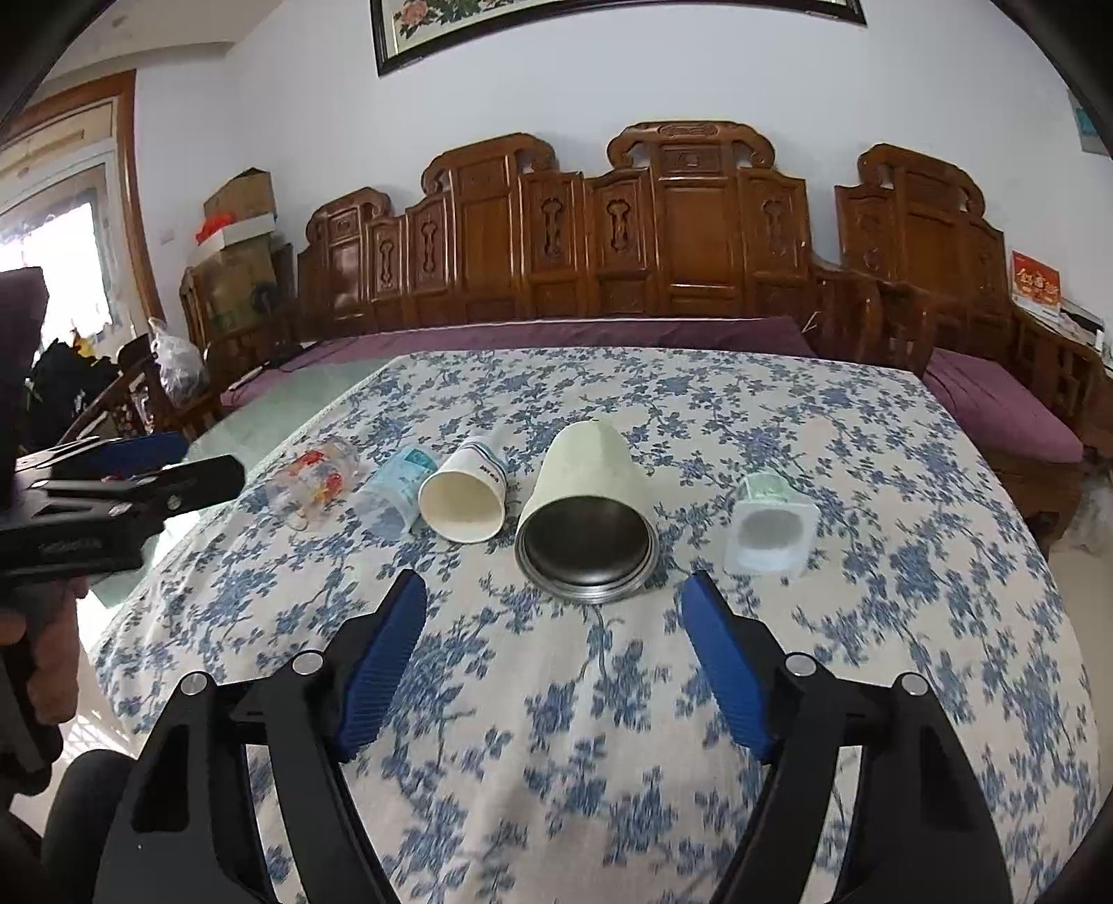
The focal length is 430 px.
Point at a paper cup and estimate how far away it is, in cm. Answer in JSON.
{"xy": [461, 500], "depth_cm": 34.5}
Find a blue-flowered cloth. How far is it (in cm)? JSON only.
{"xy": [554, 752], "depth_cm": 20.1}
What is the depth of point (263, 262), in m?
1.541
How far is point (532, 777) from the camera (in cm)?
18.9
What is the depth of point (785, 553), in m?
0.273
